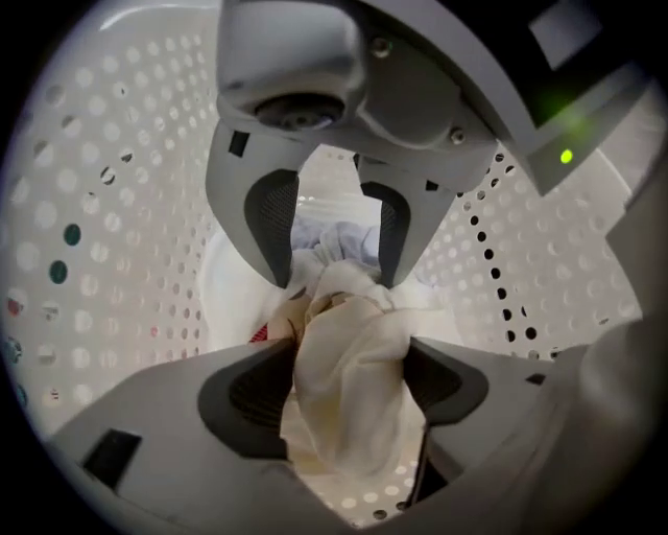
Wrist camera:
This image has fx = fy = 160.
- Compute the depth of pixel column 464, row 315 in camera coordinates. Use inches. No need to be exact.
= 7
